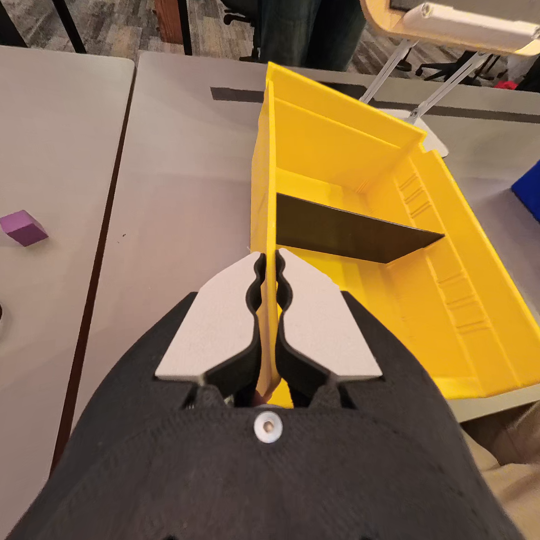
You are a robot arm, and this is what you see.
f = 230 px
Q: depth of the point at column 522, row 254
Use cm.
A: 36
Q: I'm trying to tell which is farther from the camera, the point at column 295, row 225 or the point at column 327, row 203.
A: point at column 327, row 203
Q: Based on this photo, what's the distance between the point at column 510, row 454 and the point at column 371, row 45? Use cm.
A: 409
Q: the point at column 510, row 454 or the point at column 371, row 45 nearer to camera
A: point at column 510, row 454
